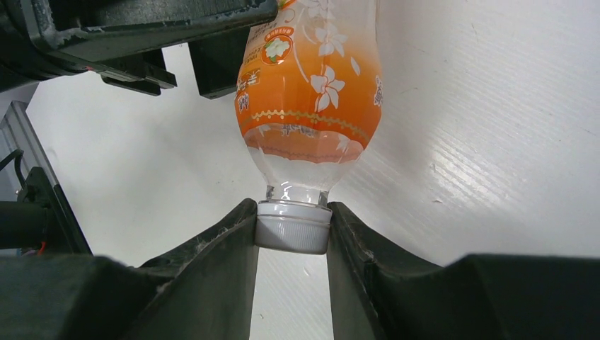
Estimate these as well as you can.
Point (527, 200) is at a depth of 17.6 centimeters.
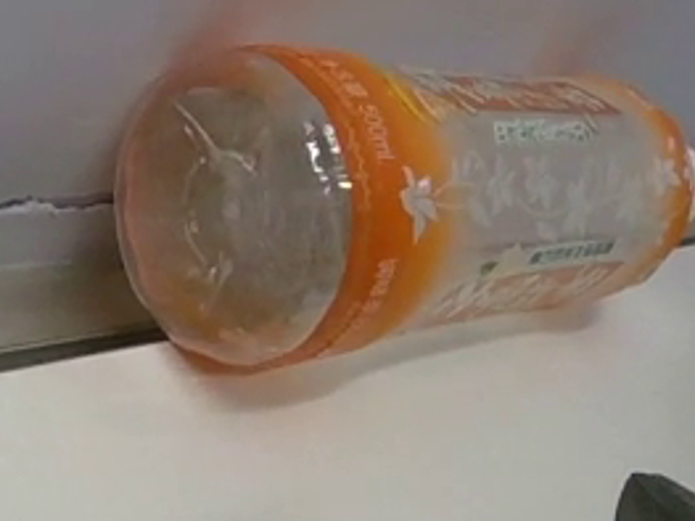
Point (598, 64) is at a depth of 36.9 centimeters.
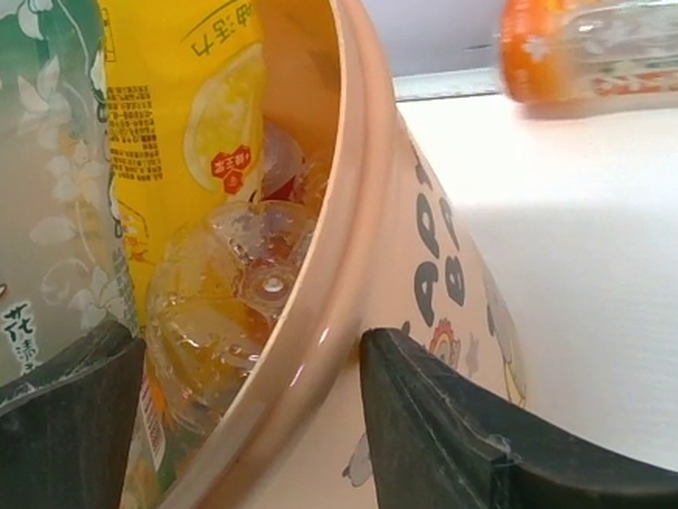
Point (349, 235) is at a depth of 13.7 centimeters.
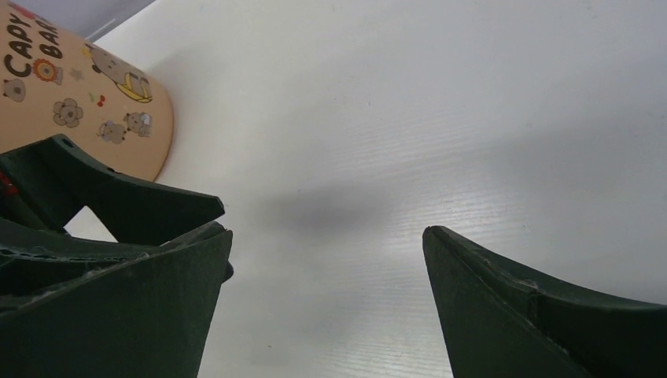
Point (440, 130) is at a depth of 30.4 centimeters.
